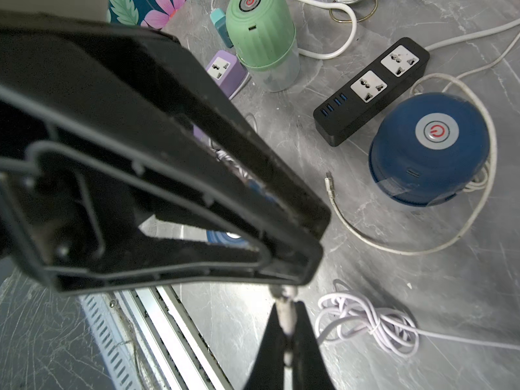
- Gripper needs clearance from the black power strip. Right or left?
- Left
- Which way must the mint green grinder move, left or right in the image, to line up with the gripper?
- Right
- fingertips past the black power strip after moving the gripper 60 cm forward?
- Yes
